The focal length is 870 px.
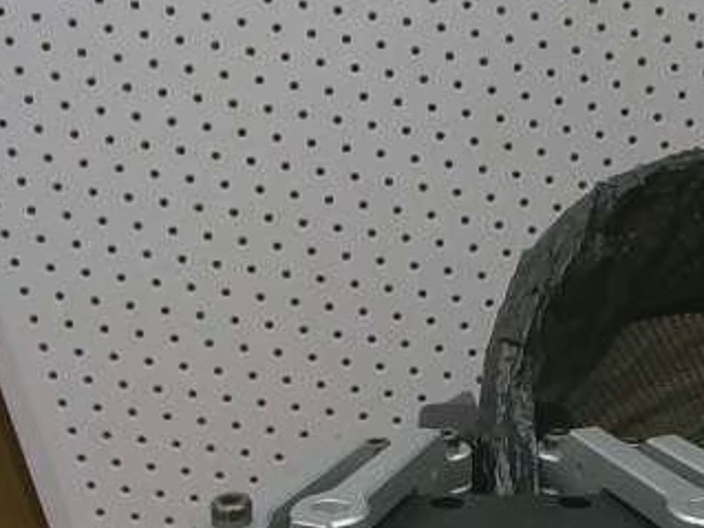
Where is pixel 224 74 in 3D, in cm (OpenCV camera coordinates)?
(-6.7, -10.1, 46.5)

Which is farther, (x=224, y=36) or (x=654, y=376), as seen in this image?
(x=224, y=36)

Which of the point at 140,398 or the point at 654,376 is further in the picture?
the point at 140,398

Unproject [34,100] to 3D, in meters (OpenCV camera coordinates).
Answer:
(-0.165, -0.086, 0.470)

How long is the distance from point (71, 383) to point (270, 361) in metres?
0.106

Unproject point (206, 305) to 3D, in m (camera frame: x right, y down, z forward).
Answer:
(-0.077, 0.022, 0.479)

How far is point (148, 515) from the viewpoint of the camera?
19.43 inches

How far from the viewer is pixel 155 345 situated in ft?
1.584

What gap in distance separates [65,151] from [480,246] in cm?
22.5

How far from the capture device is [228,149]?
0.469 meters

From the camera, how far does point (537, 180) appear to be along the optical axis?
1.529 feet

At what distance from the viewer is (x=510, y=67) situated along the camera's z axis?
0.459 m

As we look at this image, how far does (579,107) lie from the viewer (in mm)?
461

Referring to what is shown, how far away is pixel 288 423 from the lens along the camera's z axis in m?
0.485

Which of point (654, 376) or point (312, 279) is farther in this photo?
point (312, 279)

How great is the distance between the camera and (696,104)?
1.505ft

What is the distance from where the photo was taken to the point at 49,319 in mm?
483

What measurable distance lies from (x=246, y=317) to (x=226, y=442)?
0.070 m

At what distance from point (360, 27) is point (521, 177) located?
0.388 feet

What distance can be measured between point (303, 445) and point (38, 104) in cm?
22.9

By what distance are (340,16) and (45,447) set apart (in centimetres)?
28.1
